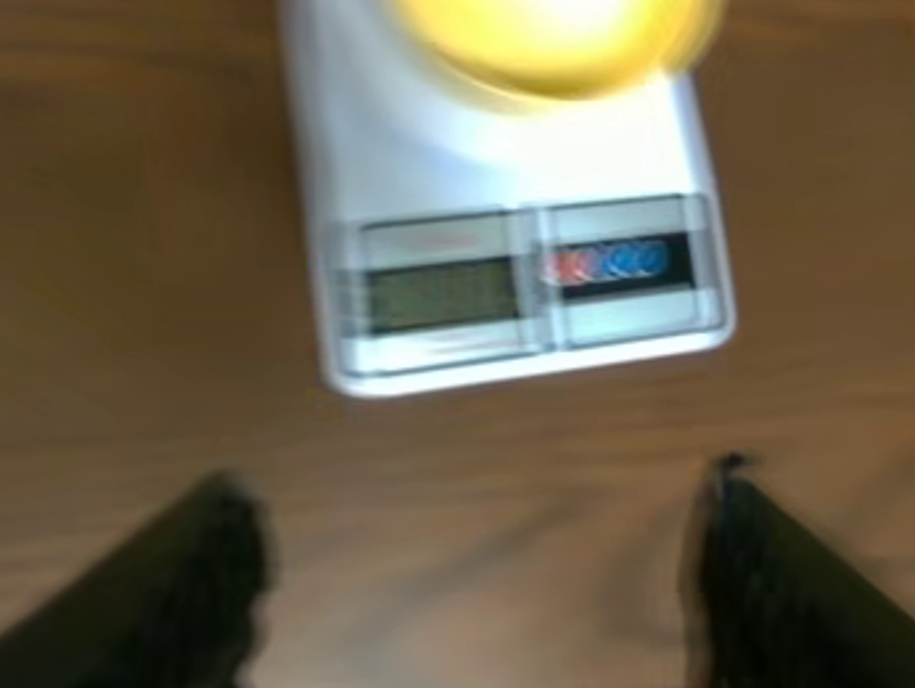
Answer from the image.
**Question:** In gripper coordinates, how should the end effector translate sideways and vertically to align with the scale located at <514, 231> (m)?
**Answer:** right: 0.012, down: 0.074

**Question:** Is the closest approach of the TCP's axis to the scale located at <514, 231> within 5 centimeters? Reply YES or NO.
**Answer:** NO

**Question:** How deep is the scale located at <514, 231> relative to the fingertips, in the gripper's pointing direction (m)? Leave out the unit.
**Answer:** 0.222

